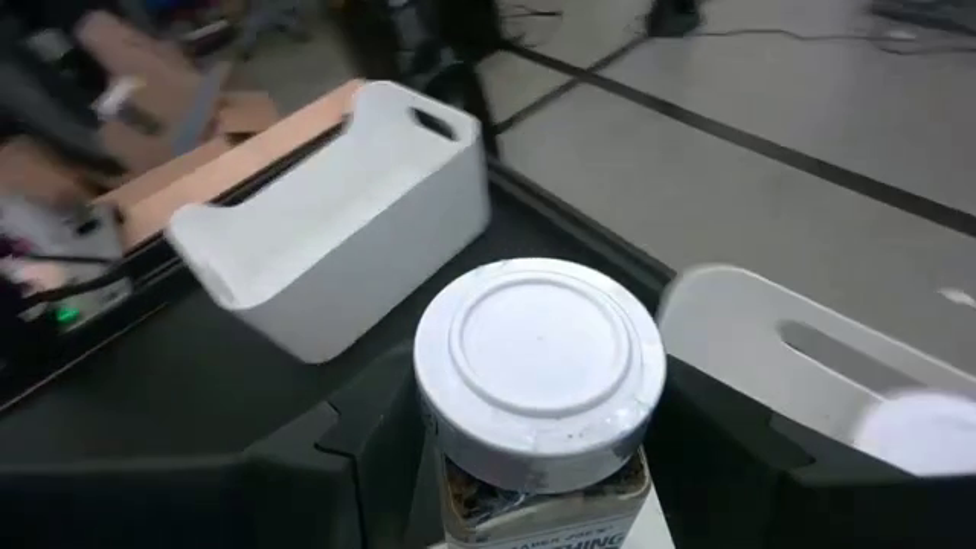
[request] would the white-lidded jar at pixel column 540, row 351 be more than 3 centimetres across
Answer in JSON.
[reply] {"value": true}
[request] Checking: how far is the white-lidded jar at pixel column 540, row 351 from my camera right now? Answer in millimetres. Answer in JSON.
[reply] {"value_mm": 88}
